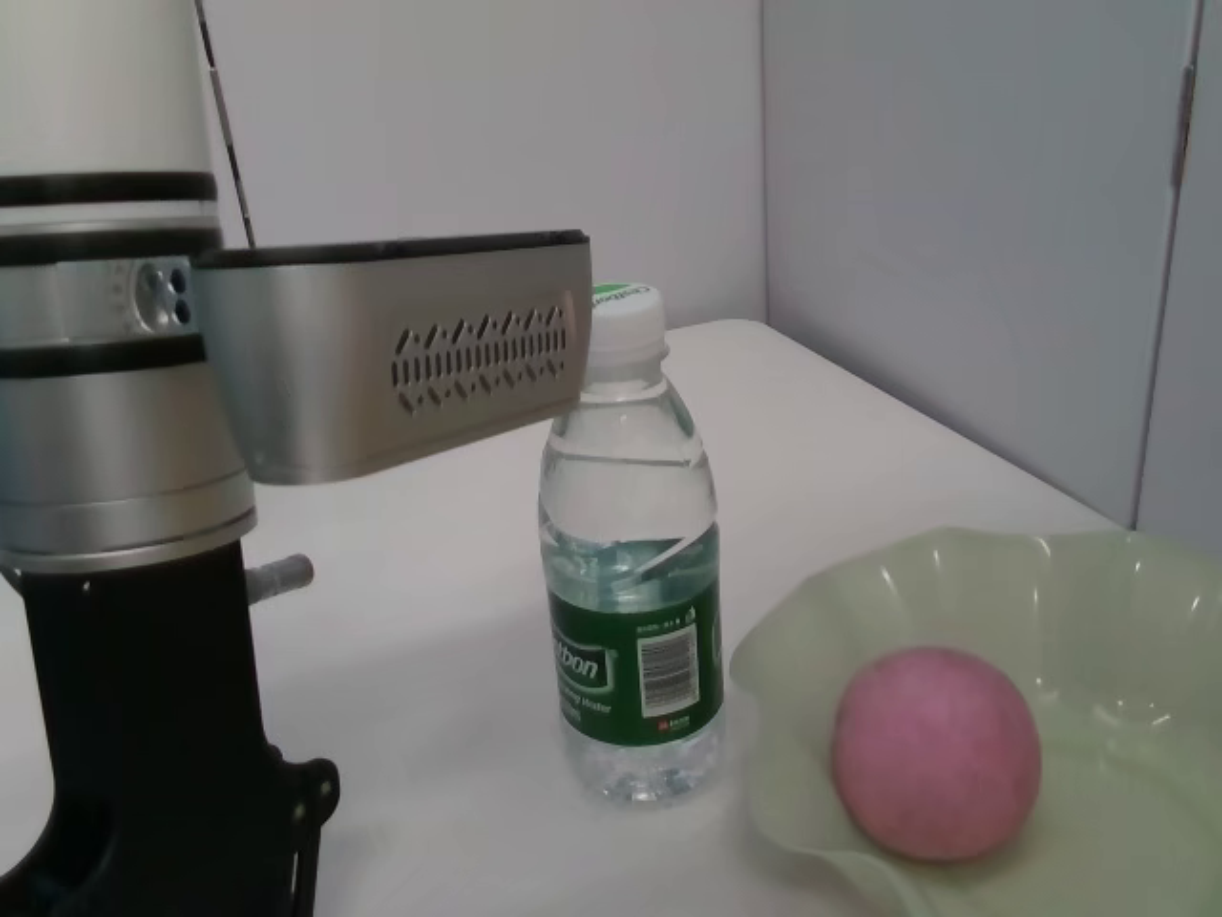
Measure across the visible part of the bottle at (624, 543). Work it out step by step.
Physical size ≈ 5.8 cm
Opposite edges: (543, 548), (716, 538)
Size in pixels = √((716 − 543)² + (548 − 538)²) = 173 px
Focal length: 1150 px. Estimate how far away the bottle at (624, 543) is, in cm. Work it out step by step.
Distance = focal length × physical size ÷ size in pixels = 1150 × 5.8 ÷ 173 = 38.6 cm
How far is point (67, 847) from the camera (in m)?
0.261
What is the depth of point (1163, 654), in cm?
42.3
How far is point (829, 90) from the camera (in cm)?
74.8
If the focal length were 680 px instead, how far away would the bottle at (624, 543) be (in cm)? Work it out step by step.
Distance = focal length × physical size ÷ size in pixels = 680 × 5.8 ÷ 173 = 22.8 cm
